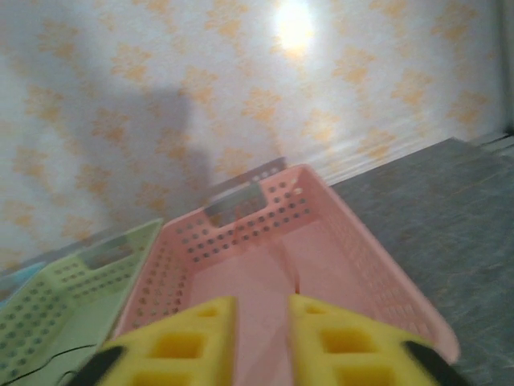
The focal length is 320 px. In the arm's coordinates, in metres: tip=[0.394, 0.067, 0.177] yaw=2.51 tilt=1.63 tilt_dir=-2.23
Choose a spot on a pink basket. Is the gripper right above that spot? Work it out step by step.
Pink basket: pixel (241, 265)
Where the gripper would land: below the image
Gap right in the image ≈ -0.089 m
Gap up in the image ≈ 0.263 m
Image right, in the arm's axes = (cos(yaw), sin(yaw)) = (cos(2.51), sin(2.51)) = (-0.807, 0.590)
Image up, in the arm's axes = (-sin(yaw), cos(yaw)) = (-0.590, -0.807)
Move = gap right · image right + gap up · image up = -0.089 · (-0.807, 0.590) + 0.263 · (-0.590, -0.807) = (-0.083, -0.265) m
Goal = tip + move = (0.394, 0.067) + (-0.083, -0.265) = (0.311, -0.198) m
Length of the move = √((-0.083)² + (-0.265)²) = 0.278 m
Lined up (within 0.02 m)? 0.278 ≥ 0.02, so no
